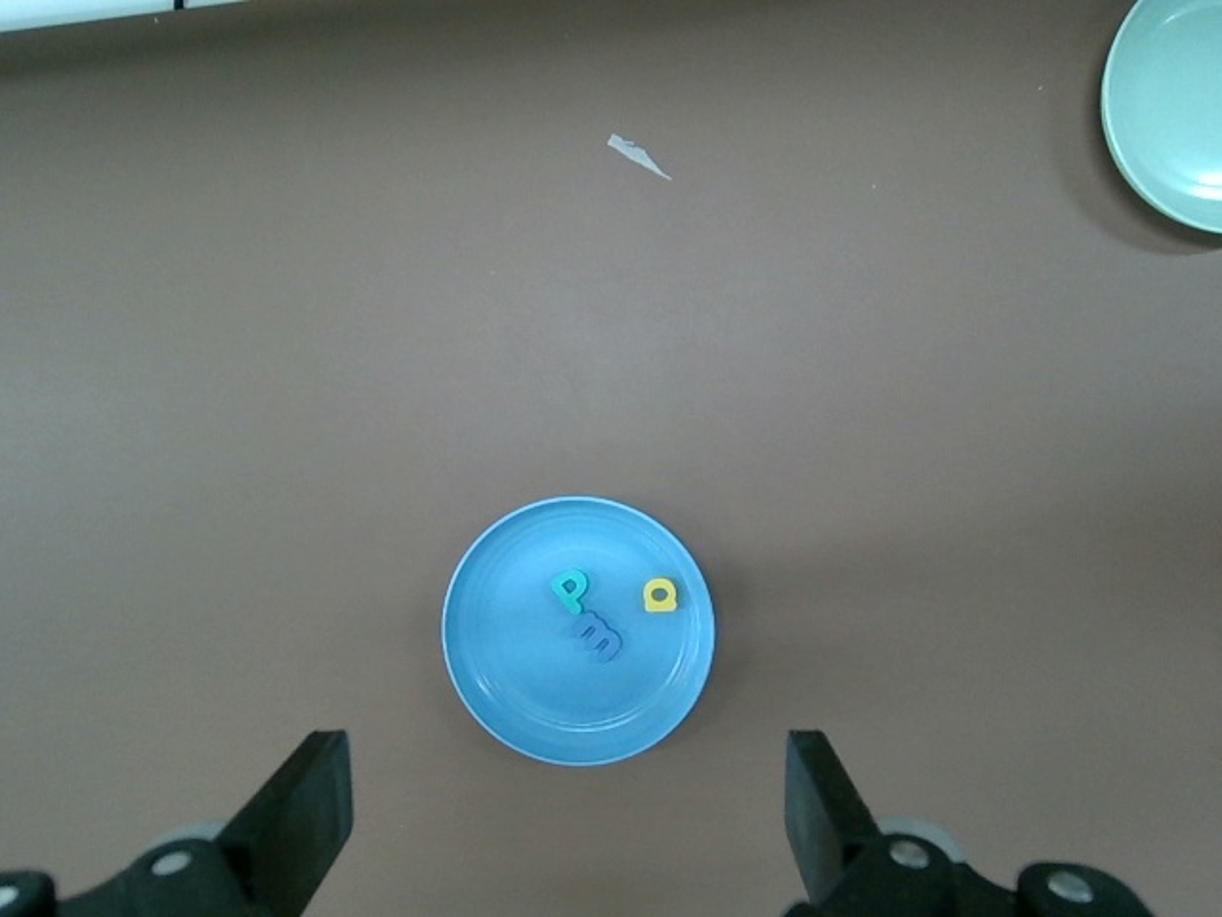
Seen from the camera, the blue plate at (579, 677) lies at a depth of 554 mm.
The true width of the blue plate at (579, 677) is 196 mm.
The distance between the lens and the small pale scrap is 546 mm.
